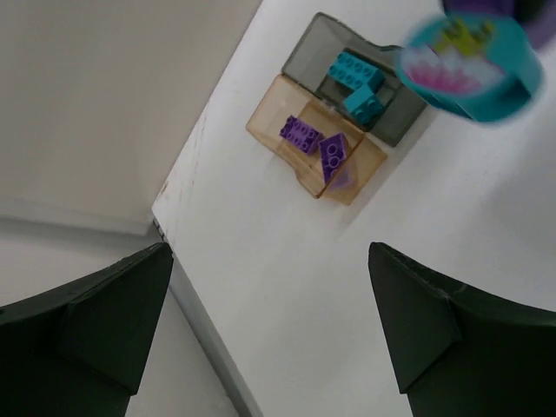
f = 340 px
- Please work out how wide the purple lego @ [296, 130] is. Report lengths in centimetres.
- 3.0cm
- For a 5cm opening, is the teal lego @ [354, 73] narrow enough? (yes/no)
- yes
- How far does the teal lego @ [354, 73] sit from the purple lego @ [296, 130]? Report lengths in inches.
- 3.8in
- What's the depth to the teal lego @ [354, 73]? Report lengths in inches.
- 15.4in
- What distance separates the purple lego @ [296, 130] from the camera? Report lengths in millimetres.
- 435mm
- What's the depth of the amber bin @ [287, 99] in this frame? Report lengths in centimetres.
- 43.7cm
